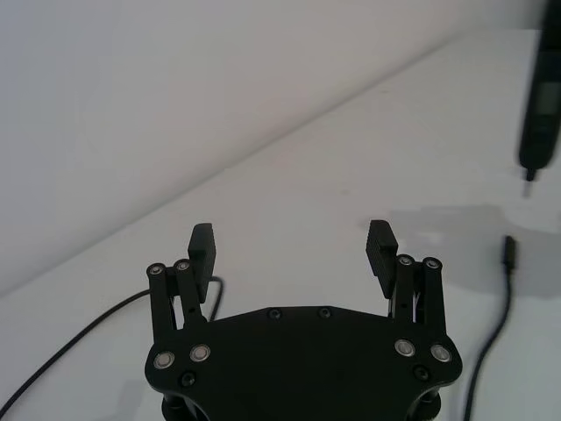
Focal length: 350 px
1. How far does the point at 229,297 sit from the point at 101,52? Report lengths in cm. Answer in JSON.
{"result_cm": 30.1}
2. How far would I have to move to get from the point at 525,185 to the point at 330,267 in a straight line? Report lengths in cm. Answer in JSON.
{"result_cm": 21.8}
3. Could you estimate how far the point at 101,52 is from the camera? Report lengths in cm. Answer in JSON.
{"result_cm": 37.5}
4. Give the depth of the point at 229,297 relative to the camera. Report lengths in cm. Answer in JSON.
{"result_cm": 35.6}
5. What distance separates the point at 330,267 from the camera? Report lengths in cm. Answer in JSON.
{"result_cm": 34.8}
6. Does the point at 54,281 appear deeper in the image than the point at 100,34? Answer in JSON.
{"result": true}
